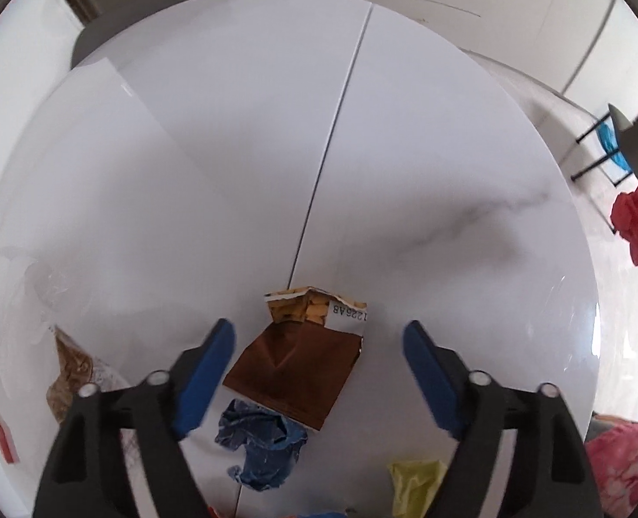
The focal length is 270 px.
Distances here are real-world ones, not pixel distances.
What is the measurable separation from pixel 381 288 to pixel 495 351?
7.4 centimetres

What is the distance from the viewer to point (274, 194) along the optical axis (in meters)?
0.147

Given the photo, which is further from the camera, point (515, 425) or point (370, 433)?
point (370, 433)

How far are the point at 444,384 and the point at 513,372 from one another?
0.080 metres

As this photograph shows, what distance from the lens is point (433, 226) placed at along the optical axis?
13.4 cm

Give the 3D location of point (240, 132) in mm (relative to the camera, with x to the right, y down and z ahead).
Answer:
(-53, -86, 162)

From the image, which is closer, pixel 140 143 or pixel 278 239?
pixel 278 239

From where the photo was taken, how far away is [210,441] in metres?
0.114

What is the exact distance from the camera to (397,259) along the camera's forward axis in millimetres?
131

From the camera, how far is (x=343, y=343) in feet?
0.338

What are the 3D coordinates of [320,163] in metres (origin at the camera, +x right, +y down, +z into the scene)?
(0.001, -0.055, 0.149)

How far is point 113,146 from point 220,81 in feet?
0.387

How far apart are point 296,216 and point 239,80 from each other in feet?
0.460

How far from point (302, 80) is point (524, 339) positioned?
0.748 ft

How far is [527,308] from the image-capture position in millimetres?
117

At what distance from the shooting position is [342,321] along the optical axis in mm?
105

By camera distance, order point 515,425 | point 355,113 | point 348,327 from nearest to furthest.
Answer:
point 515,425
point 348,327
point 355,113

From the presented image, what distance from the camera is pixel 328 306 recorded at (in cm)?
10.6

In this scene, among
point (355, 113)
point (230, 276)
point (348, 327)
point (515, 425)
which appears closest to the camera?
point (515, 425)

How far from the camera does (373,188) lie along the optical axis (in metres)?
0.142

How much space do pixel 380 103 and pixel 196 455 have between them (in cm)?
25.1

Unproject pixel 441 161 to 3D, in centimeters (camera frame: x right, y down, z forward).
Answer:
(7.4, -5.9, 14.3)

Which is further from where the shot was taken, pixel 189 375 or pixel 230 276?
pixel 230 276
